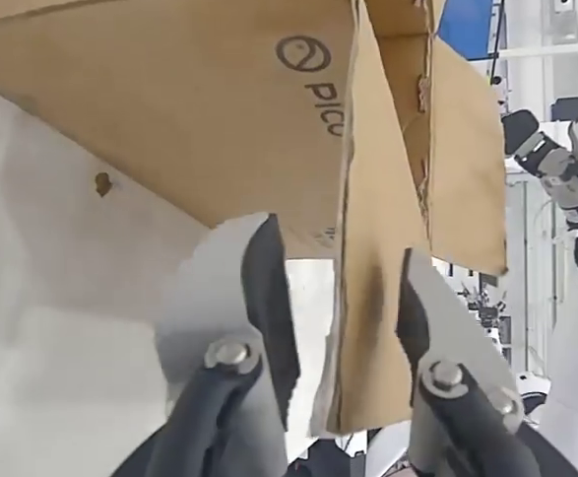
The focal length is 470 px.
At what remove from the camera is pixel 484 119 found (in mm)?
488

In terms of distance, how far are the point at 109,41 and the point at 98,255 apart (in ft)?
0.42

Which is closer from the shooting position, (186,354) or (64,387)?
(186,354)

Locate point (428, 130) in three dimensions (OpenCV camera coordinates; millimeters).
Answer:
(130, -101, 430)

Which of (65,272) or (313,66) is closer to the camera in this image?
(313,66)

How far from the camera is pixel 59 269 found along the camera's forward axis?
0.25 metres

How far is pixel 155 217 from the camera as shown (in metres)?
0.31

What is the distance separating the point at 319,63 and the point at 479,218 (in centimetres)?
34.1

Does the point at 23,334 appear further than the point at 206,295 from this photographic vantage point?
Yes

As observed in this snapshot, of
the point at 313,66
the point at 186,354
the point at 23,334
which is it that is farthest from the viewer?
the point at 23,334

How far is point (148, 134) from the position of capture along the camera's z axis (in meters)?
0.24

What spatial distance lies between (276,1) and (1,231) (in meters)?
0.16

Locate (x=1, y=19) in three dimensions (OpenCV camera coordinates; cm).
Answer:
(-10.2, -7.8, 17.7)

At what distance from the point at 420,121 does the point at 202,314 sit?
1.268 ft

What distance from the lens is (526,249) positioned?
27.362 feet

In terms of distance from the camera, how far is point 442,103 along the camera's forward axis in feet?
1.49

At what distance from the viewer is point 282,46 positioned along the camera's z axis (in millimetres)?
166

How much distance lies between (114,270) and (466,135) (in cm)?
35.6

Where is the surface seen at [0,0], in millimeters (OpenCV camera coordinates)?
(-104, -86, 180)

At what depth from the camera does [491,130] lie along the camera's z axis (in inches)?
19.28

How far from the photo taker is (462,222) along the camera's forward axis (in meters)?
0.44

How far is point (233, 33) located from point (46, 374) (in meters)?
0.18

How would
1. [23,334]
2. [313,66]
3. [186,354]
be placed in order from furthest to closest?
[23,334] → [313,66] → [186,354]
